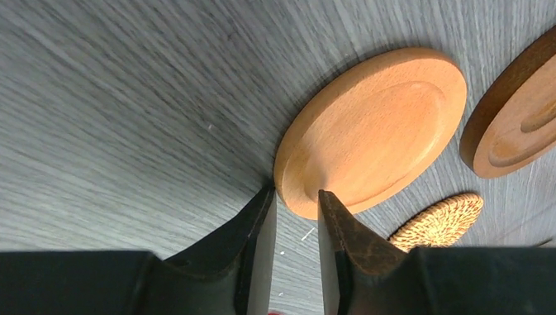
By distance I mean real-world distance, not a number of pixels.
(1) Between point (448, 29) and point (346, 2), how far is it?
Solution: They're about 4.8 cm apart.
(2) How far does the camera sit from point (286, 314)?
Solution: Its depth is about 26.9 cm.
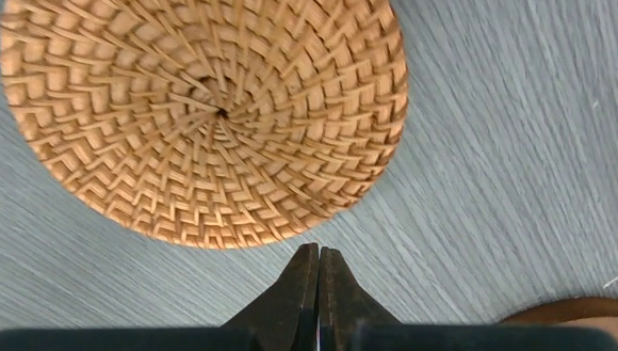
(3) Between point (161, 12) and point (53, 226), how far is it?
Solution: They're about 8.6 cm apart.
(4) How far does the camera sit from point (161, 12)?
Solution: Its depth is about 11.3 cm.
